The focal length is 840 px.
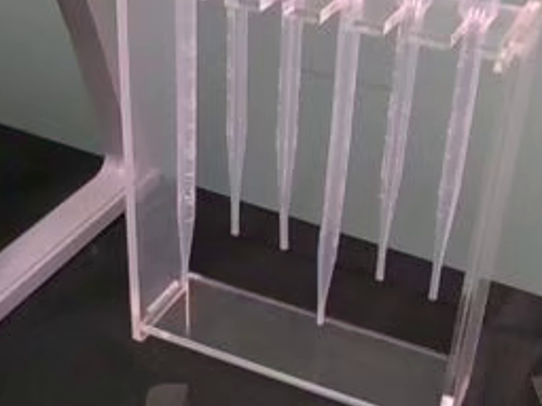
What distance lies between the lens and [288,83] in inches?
13.07

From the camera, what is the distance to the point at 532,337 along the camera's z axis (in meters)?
0.415

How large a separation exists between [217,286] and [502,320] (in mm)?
147

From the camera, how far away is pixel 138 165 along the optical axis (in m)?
0.368

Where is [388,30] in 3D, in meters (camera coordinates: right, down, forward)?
(0.041, -0.060, 0.284)

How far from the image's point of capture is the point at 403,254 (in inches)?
18.28

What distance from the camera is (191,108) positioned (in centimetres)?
36.5

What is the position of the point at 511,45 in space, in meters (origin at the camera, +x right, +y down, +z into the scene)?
(0.080, -0.053, 0.273)

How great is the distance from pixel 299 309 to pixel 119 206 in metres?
0.137

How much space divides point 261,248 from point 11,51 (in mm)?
625

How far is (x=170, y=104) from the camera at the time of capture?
0.363m

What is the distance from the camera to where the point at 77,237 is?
1.545 feet

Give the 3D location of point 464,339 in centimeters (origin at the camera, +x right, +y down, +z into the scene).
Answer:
(8.0, 5.6, 34.8)

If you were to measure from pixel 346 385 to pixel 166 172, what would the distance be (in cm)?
12.8

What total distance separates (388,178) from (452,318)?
0.346 feet

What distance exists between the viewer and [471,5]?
0.926 feet

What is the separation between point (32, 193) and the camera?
0.524 m

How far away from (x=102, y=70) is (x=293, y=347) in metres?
0.184
